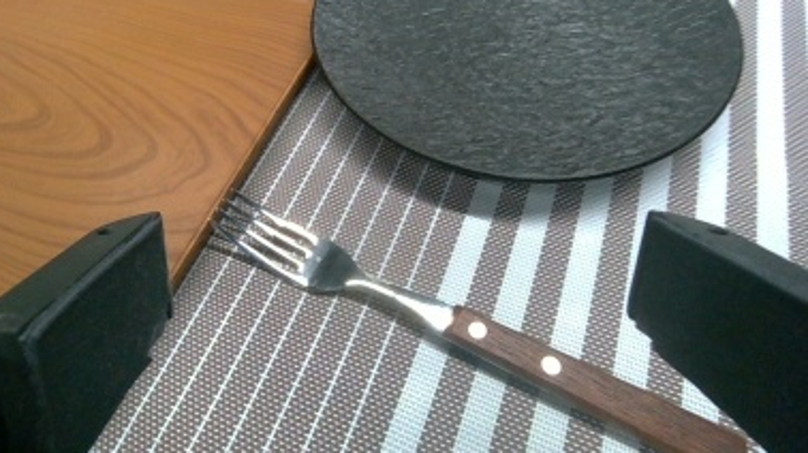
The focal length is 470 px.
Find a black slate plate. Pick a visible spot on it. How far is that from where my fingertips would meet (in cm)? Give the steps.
Where the fingertips would meet: at (390, 225), depth ≈ 11.2 cm
Black slate plate: at (535, 58), depth ≈ 23.8 cm
Ahead = object depth − fingertip depth = 23.8 − 11.2 = 12.6 cm
Right of the fingertips ≈ 8.4 cm
Down from the fingertips ≈ -7.8 cm
Total distance = √(ahead² + right² + down²) = √(12.6² + 8.4² + (-7.8)²) = 17.0 cm
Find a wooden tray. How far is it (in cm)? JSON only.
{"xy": [107, 58], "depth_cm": 27.3}
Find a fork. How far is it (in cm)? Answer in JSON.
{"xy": [313, 263], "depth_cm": 19.8}
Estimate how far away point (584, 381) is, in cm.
16.0
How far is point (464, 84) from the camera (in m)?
0.23
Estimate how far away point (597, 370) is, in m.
0.16
